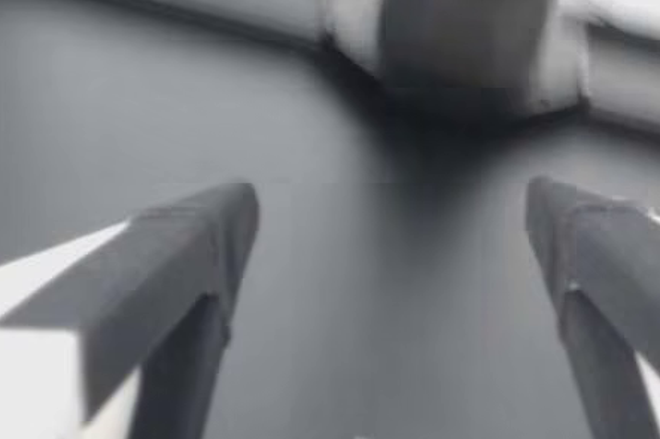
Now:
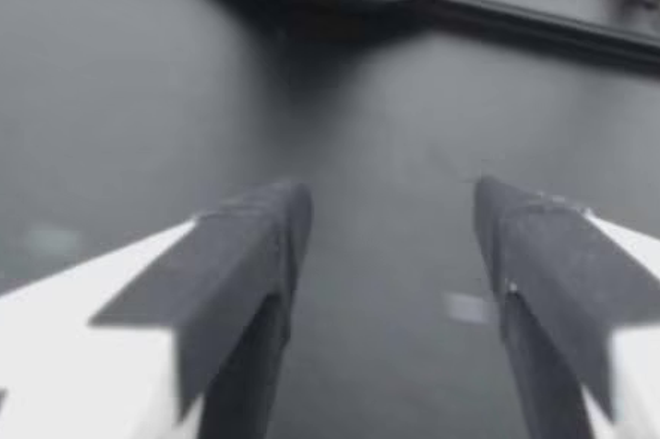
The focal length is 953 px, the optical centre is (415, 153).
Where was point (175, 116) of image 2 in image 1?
[275, 235]
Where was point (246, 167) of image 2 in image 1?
[352, 299]
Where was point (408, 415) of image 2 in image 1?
out of view
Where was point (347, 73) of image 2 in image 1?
[476, 194]
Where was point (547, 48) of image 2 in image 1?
out of view
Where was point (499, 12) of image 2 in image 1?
[652, 131]
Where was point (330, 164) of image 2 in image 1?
[450, 301]
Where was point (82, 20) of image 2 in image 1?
[186, 122]
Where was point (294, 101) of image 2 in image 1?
[412, 224]
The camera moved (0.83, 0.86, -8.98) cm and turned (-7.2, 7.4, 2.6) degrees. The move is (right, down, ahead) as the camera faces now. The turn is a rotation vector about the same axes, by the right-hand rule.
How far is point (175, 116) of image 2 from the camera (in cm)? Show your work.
Match in image 1: (275, 235)
Lens distortion: small
Without the rotation = (275, 235) rotated by (7.2, -7.4, -2.6) degrees = (148, 125)
Disparity in x = 148 - 175 = -27 px
Pixels from centre = 148 - 415 = -267 px
Depth = (focal length × move right - pixels from centre × move ahead) / disparity = (953 × 0.83 - (-267) × (-8.98)) / (-27) = (790.99 - 2397.66) / (-27) = -1606.67 / (-27) = 59.5 cm
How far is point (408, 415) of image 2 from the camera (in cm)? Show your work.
Match in image 1: out of view, so can't triangulate
Depth by eye ≈ 44.9 cm
